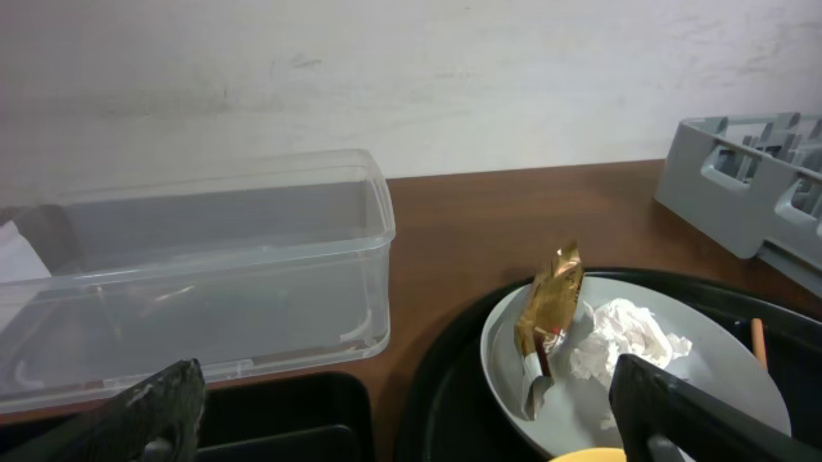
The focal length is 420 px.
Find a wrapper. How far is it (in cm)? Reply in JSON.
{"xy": [543, 322], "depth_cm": 30.9}
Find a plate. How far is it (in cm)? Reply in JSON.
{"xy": [721, 367], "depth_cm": 29.8}
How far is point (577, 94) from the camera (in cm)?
60.5
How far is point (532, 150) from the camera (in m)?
0.640
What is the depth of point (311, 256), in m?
0.269
